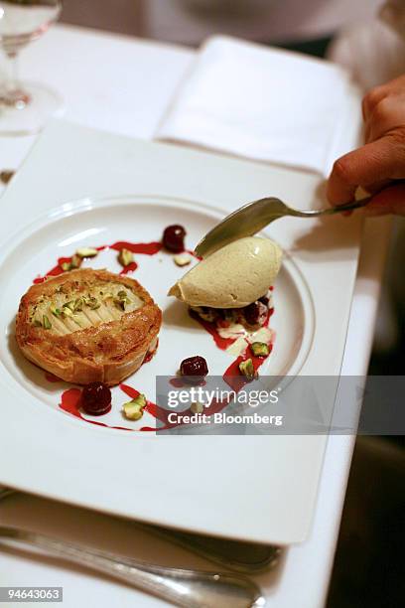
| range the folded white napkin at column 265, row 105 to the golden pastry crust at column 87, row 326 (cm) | 31 |
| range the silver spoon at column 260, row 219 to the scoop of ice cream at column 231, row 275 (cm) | 5 |
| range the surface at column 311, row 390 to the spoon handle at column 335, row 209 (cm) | 16 |
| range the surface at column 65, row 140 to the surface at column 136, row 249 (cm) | 10 |
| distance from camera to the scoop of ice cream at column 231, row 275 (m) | 0.66 |
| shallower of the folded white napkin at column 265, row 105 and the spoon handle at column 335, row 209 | spoon handle |
